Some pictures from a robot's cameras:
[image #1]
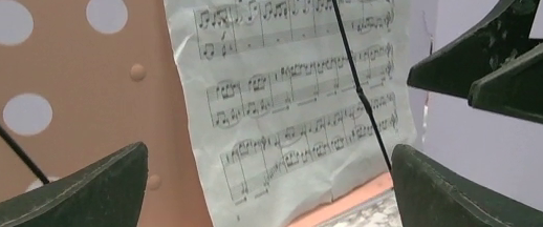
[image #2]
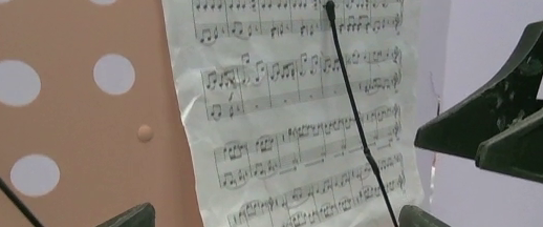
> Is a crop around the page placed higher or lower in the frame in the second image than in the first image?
lower
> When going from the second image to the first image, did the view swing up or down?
down
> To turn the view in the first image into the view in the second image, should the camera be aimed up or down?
up
